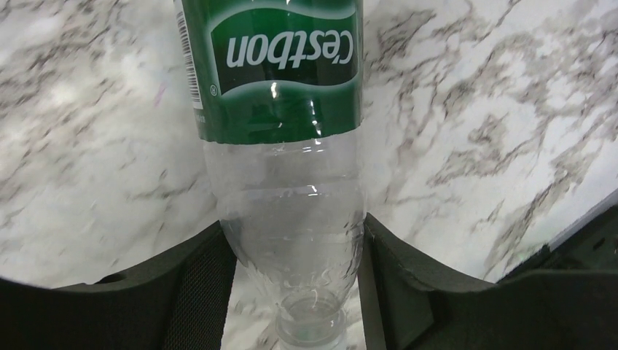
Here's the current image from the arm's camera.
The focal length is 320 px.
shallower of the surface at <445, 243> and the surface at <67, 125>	The surface at <67, 125>.
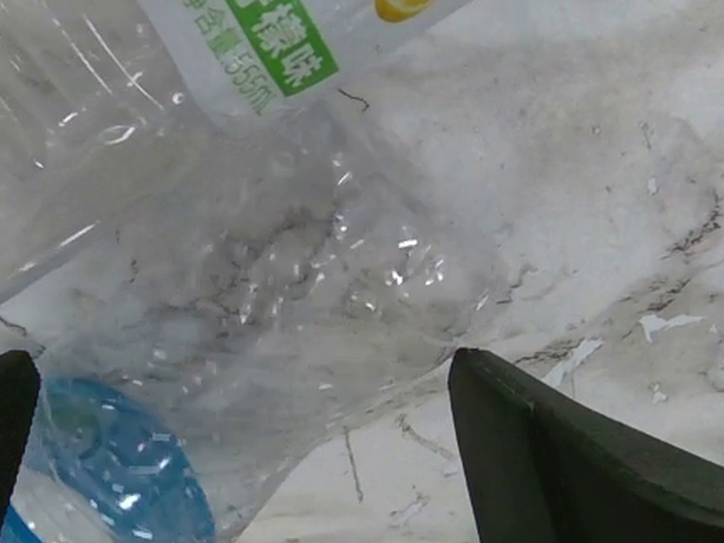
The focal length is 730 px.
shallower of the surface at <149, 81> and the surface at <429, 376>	The surface at <149, 81>.
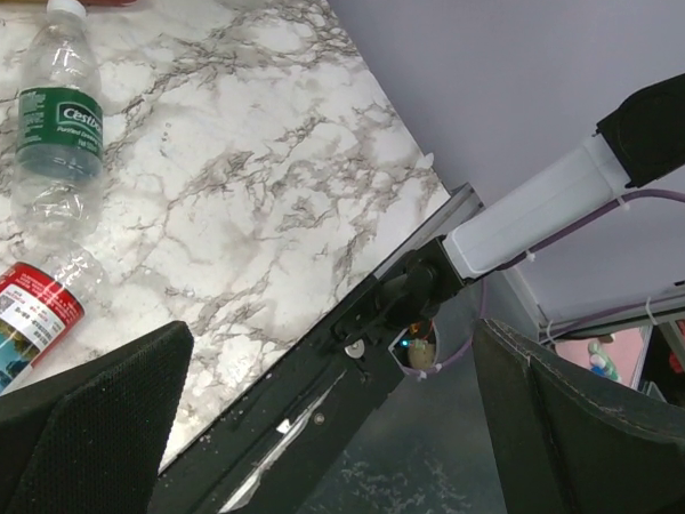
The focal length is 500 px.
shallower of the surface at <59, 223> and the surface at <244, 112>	The surface at <59, 223>.
